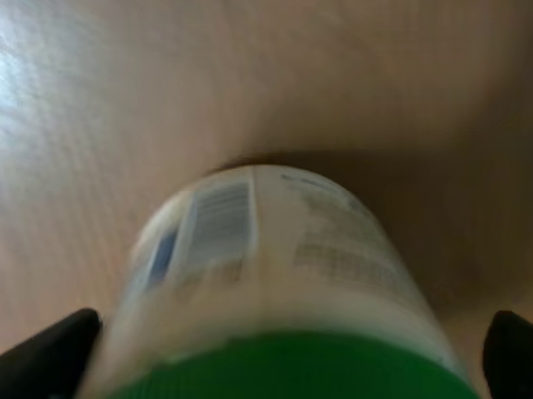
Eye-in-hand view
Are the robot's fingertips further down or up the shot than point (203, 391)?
up
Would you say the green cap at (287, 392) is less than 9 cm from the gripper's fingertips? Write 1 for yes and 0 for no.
1
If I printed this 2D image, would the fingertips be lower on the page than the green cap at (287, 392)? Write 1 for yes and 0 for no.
0
